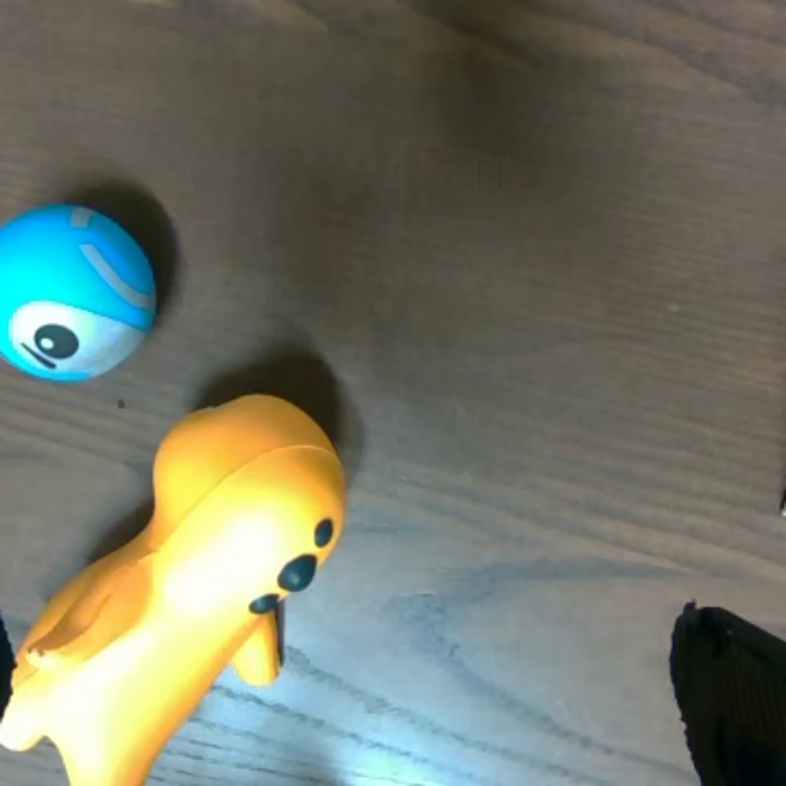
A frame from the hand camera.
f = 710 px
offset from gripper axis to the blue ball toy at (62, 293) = Left: 8.2 cm; up: 0.5 cm
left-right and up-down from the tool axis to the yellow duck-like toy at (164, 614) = Left: 4.9 cm; down: 7.8 cm
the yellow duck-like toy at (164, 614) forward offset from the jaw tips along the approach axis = 8.8 cm
